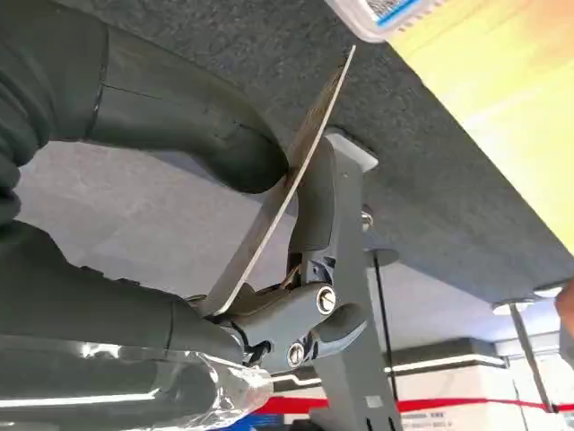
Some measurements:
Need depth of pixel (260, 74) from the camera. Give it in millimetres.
1136 millimetres

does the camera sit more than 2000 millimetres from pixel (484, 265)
Yes

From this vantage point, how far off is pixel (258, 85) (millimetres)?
1175 millimetres

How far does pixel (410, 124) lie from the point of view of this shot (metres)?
1.350 metres

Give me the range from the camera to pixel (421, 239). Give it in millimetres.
2170 millimetres

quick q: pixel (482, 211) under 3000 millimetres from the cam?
Yes

